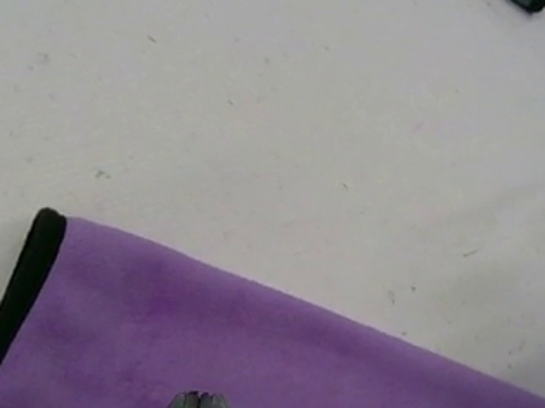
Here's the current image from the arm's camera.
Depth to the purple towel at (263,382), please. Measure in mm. 302 millimeters
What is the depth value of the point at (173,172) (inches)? 13 inches
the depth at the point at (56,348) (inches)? 11 inches
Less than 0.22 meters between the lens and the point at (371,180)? No
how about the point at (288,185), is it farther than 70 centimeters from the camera No
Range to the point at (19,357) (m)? 0.26 meters
